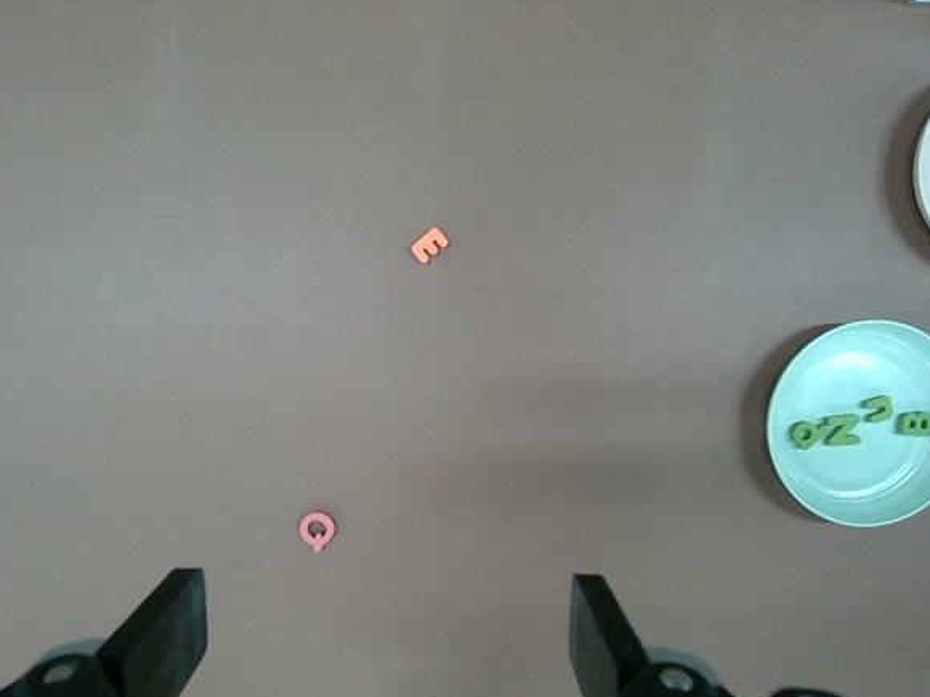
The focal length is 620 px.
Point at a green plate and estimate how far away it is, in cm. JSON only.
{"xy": [866, 473], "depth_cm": 60.8}
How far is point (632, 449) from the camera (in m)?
0.606
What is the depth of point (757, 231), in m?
0.596
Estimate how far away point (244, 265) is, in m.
0.584
